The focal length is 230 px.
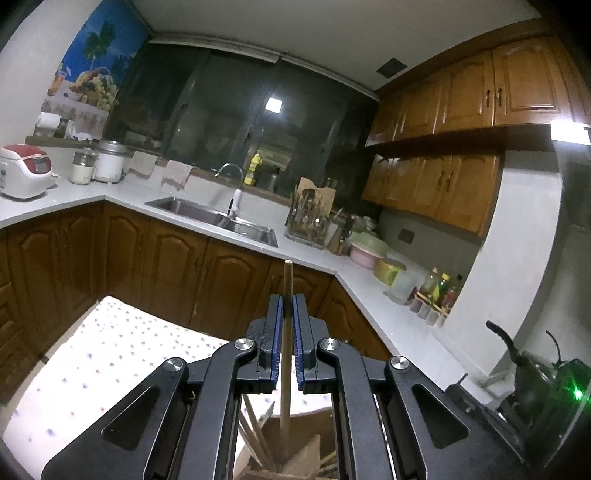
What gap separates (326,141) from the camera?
1.75 meters

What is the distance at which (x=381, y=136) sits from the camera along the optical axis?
1440 millimetres

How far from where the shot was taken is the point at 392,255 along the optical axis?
1595mm

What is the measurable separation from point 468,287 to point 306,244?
108.6cm

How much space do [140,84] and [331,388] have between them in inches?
94.45

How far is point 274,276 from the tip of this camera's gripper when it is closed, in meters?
1.09

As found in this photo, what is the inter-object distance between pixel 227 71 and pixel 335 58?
35.85 inches

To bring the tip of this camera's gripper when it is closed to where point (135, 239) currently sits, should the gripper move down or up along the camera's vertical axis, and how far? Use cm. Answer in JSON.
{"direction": "up", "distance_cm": 5.2}

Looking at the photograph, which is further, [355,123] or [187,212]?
[355,123]

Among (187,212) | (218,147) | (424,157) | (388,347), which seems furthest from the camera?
(218,147)

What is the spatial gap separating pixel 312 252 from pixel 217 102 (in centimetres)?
143.6

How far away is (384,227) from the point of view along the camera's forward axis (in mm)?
1802

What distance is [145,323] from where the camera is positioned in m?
0.42

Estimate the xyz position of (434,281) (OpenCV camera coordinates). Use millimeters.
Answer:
(809, 206, 1025)

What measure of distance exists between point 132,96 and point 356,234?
2.33 metres

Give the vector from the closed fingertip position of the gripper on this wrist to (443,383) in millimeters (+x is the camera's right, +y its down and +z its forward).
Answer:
(465, 374, 317)

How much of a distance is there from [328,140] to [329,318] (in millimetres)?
1400

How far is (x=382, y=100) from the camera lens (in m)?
1.54

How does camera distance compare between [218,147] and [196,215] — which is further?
[218,147]

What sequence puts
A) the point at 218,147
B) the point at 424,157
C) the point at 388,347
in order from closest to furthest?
the point at 388,347 < the point at 424,157 < the point at 218,147

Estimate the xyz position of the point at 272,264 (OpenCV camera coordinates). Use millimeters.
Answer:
(-61, 111, 1196)

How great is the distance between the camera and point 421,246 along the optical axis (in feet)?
4.34

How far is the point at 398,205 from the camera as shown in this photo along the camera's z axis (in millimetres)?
1264

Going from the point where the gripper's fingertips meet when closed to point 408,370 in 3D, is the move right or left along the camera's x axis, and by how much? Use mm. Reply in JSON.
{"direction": "right", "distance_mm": 41}

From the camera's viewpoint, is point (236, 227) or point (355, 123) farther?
point (355, 123)

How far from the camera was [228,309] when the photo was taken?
1243mm

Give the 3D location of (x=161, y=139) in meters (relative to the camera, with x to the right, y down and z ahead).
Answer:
(-1.043, -0.878, 1.587)
